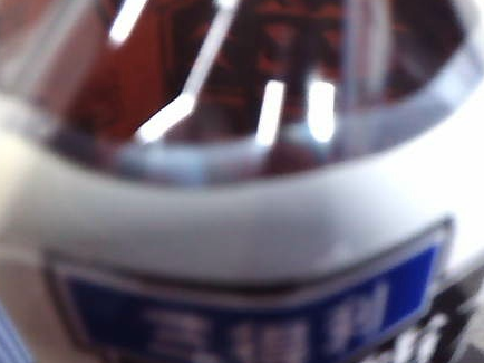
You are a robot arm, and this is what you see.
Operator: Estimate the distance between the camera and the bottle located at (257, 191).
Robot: 11.2 cm
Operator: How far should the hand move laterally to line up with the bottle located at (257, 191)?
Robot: left by 0.3 cm
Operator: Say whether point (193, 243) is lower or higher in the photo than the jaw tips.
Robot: higher
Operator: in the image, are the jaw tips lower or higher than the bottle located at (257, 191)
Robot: lower
